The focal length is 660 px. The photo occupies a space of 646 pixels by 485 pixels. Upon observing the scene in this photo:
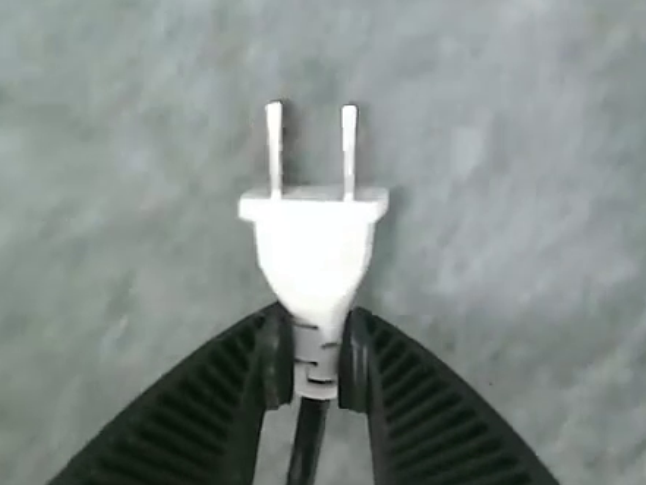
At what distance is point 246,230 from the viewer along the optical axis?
12.8cm

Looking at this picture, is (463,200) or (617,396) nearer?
(463,200)

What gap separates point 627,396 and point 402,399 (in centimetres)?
7.1

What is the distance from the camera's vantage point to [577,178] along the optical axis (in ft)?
0.399

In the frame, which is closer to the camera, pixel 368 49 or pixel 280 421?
pixel 368 49

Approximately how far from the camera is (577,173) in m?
0.121

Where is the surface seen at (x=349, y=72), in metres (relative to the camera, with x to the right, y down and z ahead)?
(0.005, -0.030, 0.114)

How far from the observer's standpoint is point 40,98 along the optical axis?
118 millimetres

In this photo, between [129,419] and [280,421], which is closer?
[129,419]

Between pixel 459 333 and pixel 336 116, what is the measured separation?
54mm

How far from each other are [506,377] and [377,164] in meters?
0.058

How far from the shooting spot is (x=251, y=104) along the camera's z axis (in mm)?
117

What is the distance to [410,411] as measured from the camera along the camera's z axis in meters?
0.100

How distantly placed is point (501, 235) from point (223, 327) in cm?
6.0

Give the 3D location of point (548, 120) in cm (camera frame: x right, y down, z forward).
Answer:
(4.1, -2.2, 11.7)

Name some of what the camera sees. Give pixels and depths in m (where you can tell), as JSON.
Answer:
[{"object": "grey tabletop", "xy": [585, 90], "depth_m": 0.114}, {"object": "black cord", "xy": [302, 454]}]

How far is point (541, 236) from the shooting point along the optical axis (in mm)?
127

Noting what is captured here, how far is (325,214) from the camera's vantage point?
11.0 centimetres
